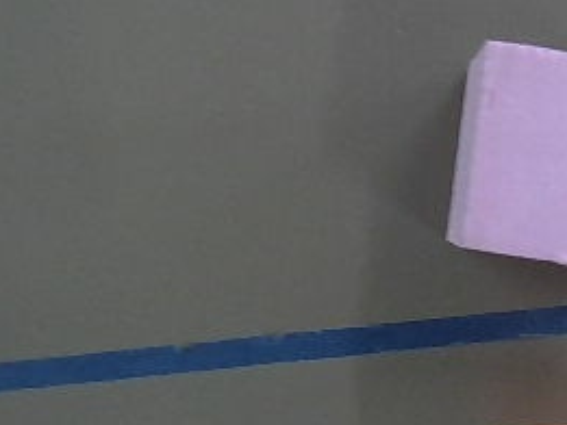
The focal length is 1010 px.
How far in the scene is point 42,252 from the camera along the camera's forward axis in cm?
35.2

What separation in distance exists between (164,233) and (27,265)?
47 millimetres

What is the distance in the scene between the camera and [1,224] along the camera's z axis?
35.3 cm

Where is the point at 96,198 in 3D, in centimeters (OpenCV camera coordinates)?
(-6.2, -0.5, 35.0)

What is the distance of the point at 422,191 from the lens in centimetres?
34.0

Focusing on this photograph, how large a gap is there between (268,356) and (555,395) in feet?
0.322

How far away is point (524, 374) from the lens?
33.7 cm

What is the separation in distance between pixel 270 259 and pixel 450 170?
0.224ft

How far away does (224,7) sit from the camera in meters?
0.344

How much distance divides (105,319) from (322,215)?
3.19 inches

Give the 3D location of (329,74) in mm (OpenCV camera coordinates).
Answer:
(15, -47, 342)

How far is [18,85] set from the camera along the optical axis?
0.351 metres

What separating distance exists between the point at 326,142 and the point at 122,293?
86 mm

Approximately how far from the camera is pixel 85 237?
35.0 centimetres

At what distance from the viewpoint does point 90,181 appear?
1.148 ft

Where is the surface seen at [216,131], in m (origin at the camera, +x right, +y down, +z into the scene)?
(-0.023, -0.028, 0.346)

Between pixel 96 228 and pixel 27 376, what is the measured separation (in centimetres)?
5.5

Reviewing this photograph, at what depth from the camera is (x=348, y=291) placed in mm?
343
